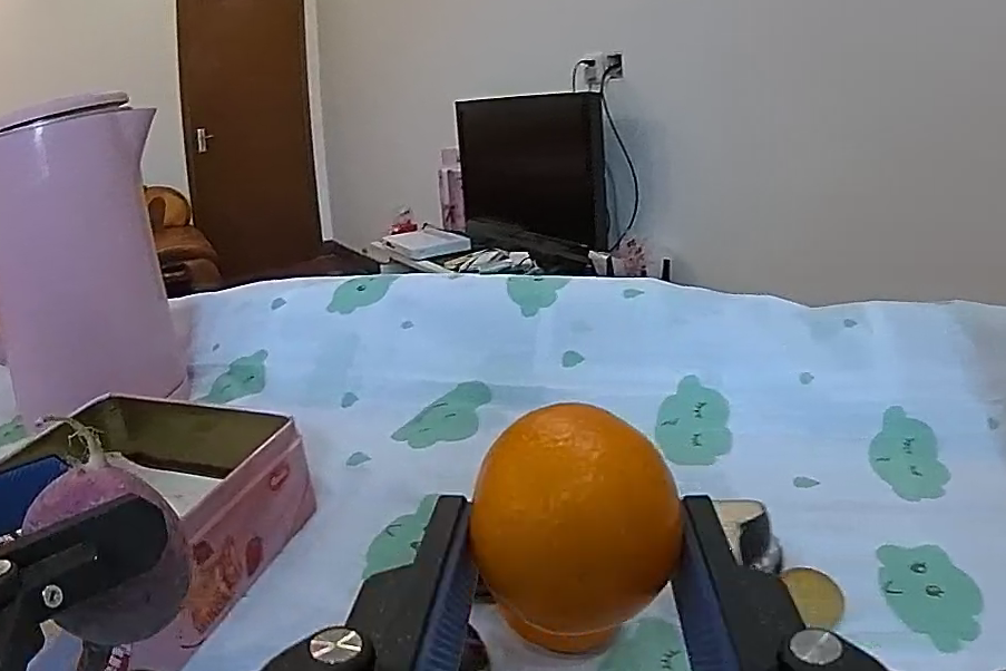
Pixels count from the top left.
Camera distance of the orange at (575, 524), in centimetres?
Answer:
approx. 9.9 centimetres
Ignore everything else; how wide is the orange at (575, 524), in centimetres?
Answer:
approx. 3.6 centimetres
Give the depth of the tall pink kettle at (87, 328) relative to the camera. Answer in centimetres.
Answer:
approx. 36.7 centimetres
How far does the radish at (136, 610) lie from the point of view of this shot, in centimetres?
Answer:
approx. 13.5 centimetres
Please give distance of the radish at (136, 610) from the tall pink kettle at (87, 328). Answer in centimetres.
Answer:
approx. 32.0 centimetres
